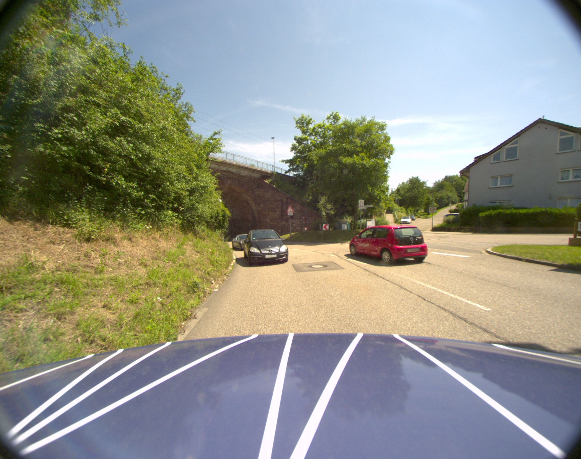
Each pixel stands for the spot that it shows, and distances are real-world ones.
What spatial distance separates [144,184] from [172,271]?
11.4 feet

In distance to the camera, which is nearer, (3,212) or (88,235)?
(3,212)

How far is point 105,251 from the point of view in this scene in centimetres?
427

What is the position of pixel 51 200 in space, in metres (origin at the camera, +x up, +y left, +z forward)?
(0.65, 5.02, 4.26)

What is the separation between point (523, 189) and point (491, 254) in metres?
20.7

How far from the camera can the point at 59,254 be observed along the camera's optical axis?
340cm

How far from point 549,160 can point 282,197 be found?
27766 millimetres

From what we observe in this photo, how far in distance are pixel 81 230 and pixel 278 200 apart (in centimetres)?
2375

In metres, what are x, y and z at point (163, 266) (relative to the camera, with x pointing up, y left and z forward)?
(-0.86, 3.20, 5.09)

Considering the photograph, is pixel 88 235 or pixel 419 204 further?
pixel 419 204

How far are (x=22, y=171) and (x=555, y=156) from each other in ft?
116

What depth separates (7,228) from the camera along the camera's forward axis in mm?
3200

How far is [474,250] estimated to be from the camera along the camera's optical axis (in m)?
10.8

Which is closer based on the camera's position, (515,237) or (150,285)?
(150,285)

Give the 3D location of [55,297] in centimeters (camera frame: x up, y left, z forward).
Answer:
(-84, 305, 263)

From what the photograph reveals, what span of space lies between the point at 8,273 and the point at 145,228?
381 centimetres

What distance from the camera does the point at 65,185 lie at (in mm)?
4005

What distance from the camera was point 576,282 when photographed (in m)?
5.06

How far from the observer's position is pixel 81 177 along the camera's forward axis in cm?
456

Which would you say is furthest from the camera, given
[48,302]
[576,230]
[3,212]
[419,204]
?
[419,204]

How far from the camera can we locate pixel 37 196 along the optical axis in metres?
3.91

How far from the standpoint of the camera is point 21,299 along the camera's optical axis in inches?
93.7

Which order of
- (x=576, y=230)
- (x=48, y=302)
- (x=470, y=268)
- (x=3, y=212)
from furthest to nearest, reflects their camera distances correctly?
1. (x=576, y=230)
2. (x=470, y=268)
3. (x=3, y=212)
4. (x=48, y=302)
